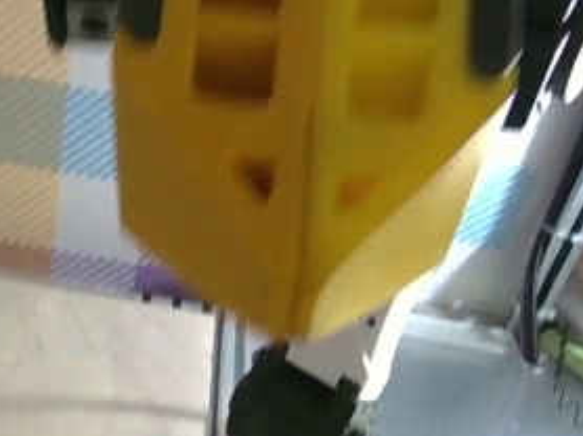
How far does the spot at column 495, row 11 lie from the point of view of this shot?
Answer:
Roughly 0.111m
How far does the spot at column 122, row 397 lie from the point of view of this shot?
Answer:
Roughly 0.641m
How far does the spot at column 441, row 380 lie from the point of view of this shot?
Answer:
Roughly 0.762m
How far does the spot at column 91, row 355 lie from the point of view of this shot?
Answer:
Roughly 0.676m
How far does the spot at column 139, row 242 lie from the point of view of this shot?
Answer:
Roughly 0.116m
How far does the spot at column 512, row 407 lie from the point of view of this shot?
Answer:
Roughly 0.749m
